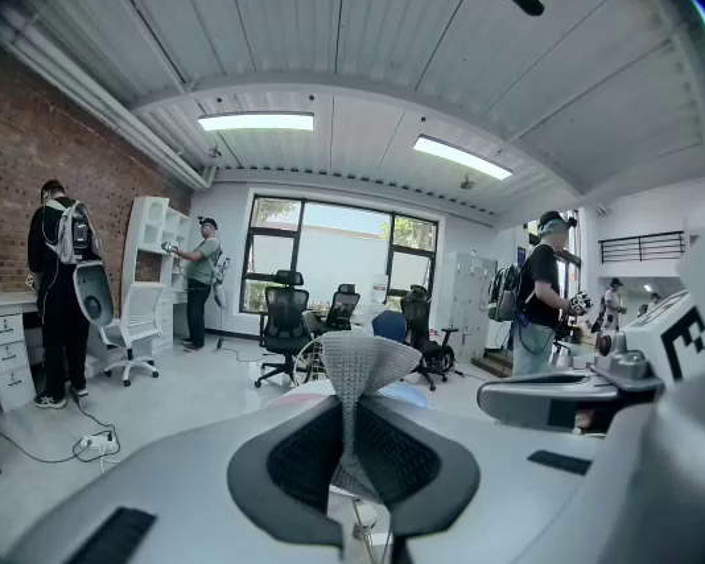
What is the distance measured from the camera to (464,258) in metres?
2.981

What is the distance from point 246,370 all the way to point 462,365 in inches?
120.58

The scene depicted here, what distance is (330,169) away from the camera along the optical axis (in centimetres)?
300.1

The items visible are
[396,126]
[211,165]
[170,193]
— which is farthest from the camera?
[211,165]

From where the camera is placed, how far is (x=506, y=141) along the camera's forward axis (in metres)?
1.516

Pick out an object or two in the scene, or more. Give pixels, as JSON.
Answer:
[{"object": "cloth", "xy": [362, 359]}]

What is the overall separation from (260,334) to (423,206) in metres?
3.285

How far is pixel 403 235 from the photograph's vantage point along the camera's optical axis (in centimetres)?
362.6

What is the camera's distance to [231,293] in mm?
2988

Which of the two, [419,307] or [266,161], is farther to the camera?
[266,161]

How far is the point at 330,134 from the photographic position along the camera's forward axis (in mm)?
2163

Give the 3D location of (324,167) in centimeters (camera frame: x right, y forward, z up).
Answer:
(-43.6, 292.4, 183.3)

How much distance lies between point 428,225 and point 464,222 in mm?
677

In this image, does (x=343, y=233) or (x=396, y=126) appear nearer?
(x=396, y=126)

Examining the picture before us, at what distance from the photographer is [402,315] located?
233.1cm

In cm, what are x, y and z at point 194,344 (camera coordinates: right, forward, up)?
(-203.9, 207.9, -78.6)

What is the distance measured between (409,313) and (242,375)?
1.936 meters

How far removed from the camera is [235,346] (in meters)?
2.509
